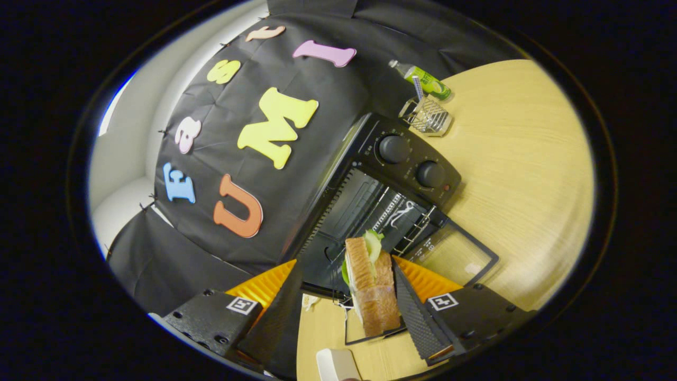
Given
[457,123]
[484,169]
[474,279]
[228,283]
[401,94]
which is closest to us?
[474,279]

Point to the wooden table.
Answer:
(518,175)

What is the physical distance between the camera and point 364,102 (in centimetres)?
58.3

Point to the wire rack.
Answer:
(394, 217)

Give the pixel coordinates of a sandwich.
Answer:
[372,288]

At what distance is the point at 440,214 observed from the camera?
0.181 m

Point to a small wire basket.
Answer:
[429,115]

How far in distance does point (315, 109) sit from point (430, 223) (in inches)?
25.44

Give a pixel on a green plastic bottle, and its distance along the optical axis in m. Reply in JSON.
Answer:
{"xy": [426, 79], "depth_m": 0.283}

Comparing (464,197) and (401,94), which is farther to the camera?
(401,94)

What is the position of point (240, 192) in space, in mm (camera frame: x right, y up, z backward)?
(-493, 23, -728)

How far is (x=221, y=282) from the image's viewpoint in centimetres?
65.5

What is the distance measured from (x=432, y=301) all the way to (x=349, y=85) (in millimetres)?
760

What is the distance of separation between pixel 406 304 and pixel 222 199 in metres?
0.943

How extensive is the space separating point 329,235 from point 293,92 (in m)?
0.679

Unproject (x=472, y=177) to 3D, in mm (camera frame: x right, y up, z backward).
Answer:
(193, 33, -205)

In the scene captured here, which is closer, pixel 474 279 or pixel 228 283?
pixel 474 279

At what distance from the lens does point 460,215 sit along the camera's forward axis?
19.7cm

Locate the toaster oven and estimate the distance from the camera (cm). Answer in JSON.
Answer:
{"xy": [391, 185], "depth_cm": 18.9}

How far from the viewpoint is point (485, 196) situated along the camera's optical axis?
6.73 inches

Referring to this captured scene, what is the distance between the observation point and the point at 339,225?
1.424ft

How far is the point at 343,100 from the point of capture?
1.917ft

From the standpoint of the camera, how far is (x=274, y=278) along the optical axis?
106mm
